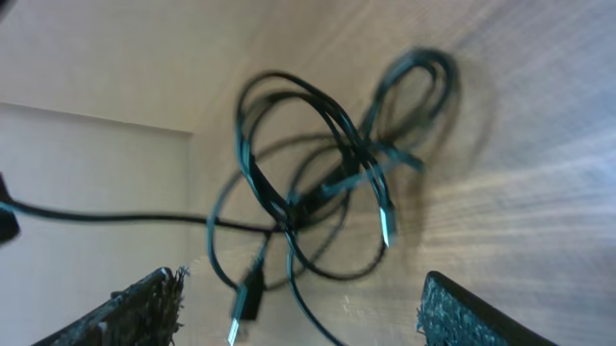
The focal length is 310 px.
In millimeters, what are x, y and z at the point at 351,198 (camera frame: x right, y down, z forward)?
(48, 28, 321)

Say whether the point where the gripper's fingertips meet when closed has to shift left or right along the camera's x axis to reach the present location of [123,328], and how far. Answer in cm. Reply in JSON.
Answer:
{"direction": "left", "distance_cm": 3.8}

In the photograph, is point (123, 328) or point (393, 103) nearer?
point (123, 328)

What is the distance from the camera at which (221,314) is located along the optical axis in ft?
2.096

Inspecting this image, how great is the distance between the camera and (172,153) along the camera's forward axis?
3.231 feet

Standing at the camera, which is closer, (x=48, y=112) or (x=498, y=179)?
(x=498, y=179)

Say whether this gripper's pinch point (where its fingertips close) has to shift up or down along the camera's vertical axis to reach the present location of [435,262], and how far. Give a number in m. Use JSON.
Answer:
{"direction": "down", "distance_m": 0.035}

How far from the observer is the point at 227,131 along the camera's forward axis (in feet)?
2.222

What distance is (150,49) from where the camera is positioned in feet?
1.971

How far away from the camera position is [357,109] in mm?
323

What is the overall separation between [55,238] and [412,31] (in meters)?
0.912

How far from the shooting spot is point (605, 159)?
0.158 meters

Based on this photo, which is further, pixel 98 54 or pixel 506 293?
pixel 98 54

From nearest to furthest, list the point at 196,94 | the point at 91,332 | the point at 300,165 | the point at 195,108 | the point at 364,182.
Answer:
the point at 91,332 → the point at 364,182 → the point at 300,165 → the point at 196,94 → the point at 195,108

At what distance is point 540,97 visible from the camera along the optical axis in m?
0.184

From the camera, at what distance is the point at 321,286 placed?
1.165 ft

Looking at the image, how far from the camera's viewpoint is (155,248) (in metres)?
0.877

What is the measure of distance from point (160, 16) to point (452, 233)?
0.561 m

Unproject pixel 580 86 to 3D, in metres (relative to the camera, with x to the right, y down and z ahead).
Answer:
(0.150, -0.046, 0.169)

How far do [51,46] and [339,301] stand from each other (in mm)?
672

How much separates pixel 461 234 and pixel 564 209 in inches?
2.50

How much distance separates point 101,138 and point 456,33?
37.57 inches

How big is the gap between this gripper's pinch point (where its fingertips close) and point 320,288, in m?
0.281

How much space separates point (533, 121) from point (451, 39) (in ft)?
0.294

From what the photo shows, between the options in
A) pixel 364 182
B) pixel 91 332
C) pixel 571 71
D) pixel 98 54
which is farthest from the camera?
pixel 98 54

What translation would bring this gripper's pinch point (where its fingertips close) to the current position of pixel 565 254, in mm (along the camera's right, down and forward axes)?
(143, 11, 75)

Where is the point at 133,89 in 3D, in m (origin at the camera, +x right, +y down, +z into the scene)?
(-0.401, -0.190, 0.723)
